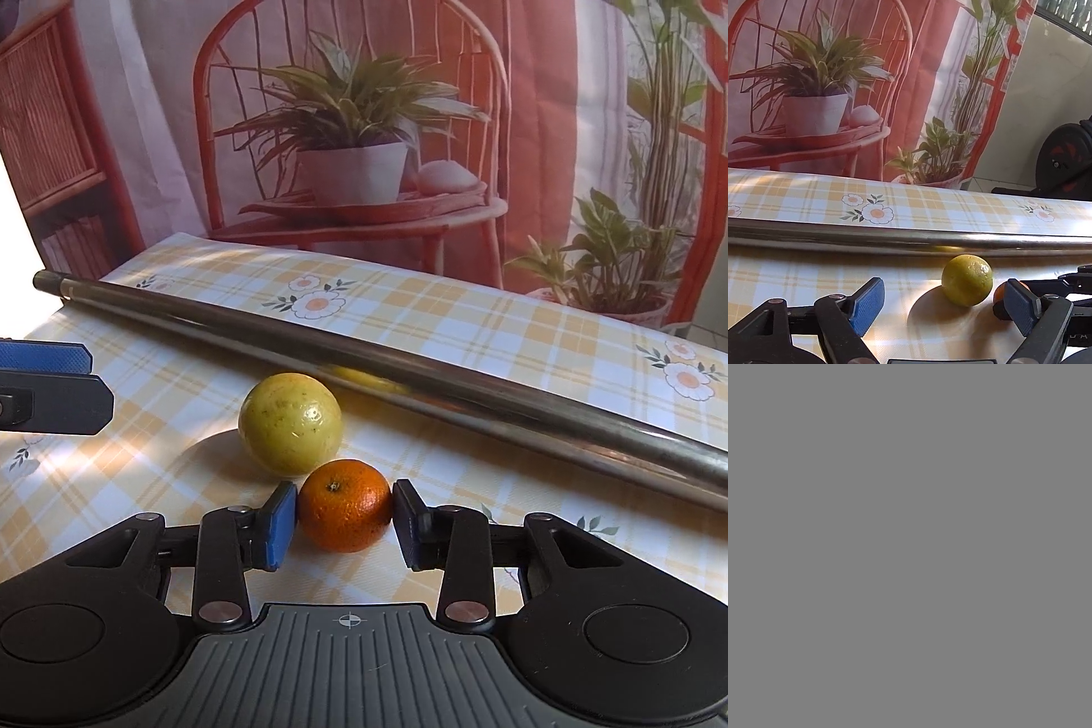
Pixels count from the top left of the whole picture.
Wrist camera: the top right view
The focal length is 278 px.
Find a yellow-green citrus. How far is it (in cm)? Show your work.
Location: (966, 280)
Opposite edges: (967, 254), (967, 307)
Size in the image = 307 - 254 = 53 px
Actual size ≈ 4.8 cm
Distance from the camera = focal length × actual size / size in the image = 278 × 4.8 / 53 = 25.2 cm
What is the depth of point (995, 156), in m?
1.475
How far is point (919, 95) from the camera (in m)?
0.658
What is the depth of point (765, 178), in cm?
32.1
